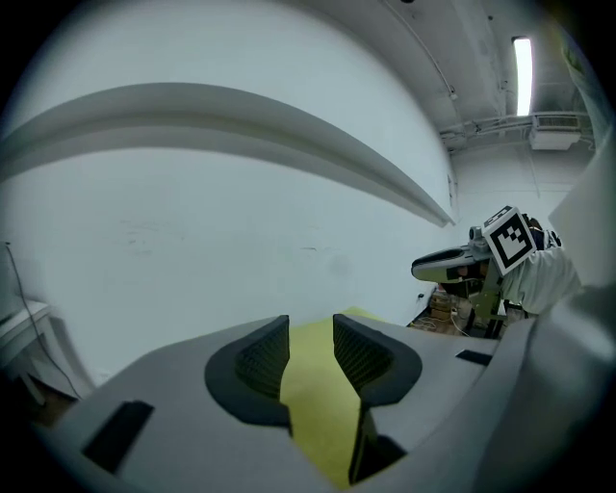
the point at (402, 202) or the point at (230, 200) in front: the point at (230, 200)
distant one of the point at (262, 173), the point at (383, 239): the point at (383, 239)
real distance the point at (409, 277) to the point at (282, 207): 137 cm
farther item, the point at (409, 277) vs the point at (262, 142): the point at (409, 277)
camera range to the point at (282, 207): 56 cm
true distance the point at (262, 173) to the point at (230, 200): 16 cm
